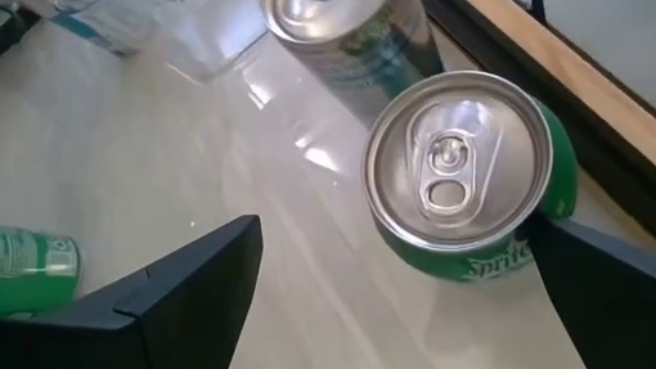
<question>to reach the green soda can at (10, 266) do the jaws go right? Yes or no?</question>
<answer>No.</answer>
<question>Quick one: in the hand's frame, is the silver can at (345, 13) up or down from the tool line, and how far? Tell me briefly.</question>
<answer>It's 5.3 cm up.</answer>
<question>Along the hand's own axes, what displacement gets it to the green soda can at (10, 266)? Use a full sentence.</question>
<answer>Move the gripper 23.9 cm left, 10.3 cm down and 13.0 cm forward.</answer>
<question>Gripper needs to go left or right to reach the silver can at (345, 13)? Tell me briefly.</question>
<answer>My answer: left.</answer>
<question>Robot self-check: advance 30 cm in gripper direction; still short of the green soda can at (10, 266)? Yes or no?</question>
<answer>No.</answer>
